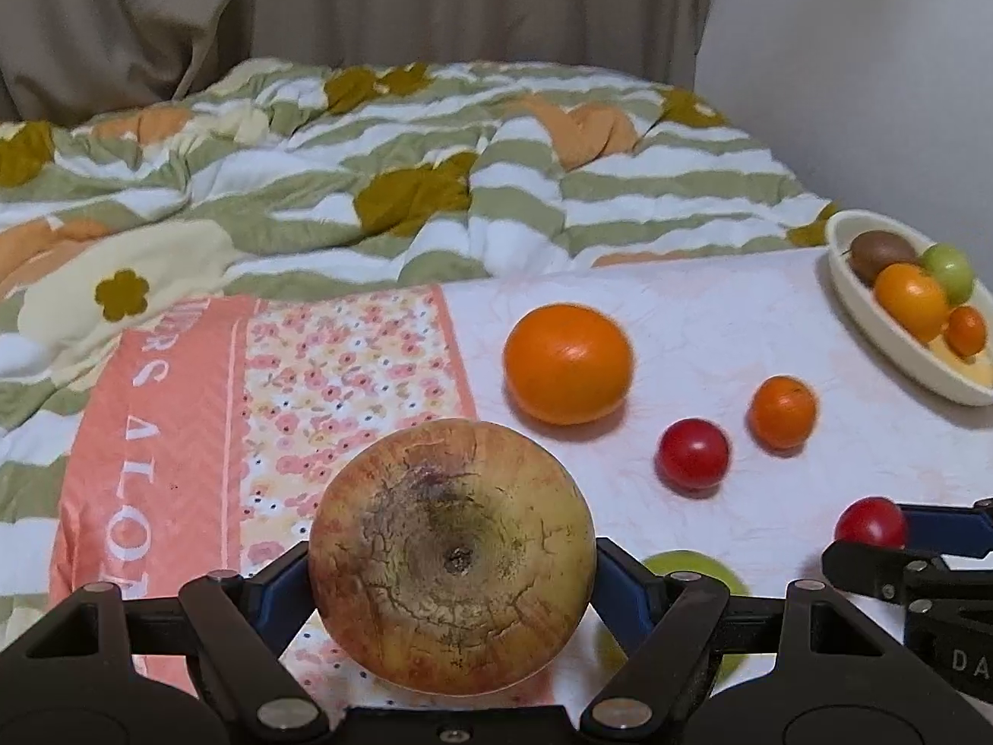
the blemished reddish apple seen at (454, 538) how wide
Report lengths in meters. 0.065 m
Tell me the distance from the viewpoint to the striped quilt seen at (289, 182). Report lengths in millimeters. 697 mm
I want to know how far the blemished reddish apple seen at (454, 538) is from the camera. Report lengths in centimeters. 12.0 cm
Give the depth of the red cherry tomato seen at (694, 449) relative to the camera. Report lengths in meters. 0.221 m
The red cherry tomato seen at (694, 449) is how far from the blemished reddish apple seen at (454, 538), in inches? 5.6 in
